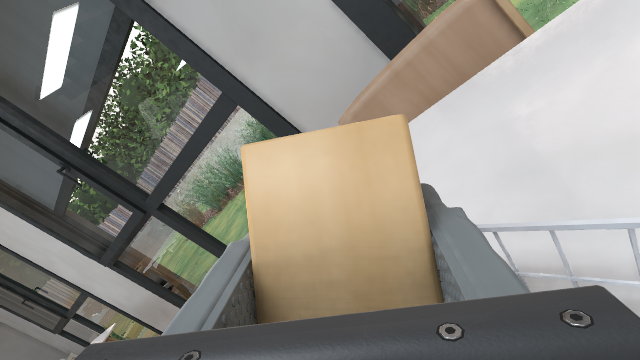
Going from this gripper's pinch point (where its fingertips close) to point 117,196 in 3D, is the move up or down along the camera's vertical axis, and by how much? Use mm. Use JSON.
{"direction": "down", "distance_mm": 70}

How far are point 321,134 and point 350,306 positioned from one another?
0.063 meters

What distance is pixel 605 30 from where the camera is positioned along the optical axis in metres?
0.372

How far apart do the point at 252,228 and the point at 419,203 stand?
6.2cm

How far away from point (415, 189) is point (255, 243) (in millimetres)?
61

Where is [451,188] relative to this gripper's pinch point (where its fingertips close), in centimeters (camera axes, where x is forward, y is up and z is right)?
(22.5, 1.0, 13.9)

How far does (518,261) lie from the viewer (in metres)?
0.280

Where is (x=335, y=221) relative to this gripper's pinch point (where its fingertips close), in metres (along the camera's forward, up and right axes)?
(-0.058, 0.005, -0.009)

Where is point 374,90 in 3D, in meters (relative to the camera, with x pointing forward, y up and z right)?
(0.824, 0.211, 0.128)

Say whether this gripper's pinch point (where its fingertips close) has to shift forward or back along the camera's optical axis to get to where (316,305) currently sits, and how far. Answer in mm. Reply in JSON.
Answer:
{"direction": "back", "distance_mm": 62}

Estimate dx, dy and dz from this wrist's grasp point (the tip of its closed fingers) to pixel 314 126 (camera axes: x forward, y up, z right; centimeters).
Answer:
(109.5, 21.5, -3.4)

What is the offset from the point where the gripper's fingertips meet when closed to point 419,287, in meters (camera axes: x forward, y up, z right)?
(-0.067, -0.016, 0.019)

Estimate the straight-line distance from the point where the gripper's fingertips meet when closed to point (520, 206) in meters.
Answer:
0.210

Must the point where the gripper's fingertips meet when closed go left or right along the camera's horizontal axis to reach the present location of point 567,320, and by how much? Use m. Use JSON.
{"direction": "right", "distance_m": 0.027}

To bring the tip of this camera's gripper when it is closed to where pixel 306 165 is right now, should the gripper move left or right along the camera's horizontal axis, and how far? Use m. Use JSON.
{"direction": "left", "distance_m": 0.019}

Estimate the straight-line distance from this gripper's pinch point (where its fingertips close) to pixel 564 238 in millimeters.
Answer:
188

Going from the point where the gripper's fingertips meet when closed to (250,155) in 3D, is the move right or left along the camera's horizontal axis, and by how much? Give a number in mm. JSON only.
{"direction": "left", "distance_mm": 41}

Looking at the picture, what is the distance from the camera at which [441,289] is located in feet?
0.387

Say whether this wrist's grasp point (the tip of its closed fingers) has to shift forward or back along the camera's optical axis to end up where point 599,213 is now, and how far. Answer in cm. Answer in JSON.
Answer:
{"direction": "forward", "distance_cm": 6.9}

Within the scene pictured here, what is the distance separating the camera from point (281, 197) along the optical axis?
13.1 centimetres
